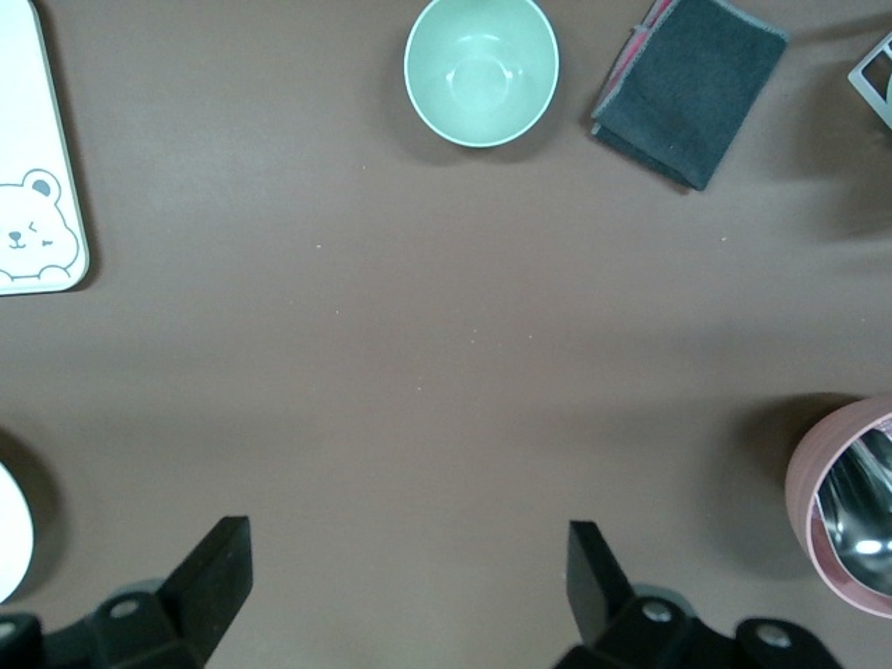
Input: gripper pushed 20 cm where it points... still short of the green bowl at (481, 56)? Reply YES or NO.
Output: YES.
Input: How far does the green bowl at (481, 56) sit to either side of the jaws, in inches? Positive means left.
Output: -1.6
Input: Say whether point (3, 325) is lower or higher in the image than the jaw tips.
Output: Higher.
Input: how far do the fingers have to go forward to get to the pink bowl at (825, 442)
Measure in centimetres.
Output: 28.1
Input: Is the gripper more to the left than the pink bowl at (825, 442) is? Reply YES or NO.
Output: YES.
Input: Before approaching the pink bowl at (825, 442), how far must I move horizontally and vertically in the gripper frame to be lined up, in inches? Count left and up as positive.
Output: -13.1, -2.5
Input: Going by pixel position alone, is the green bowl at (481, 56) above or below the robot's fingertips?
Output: Above.
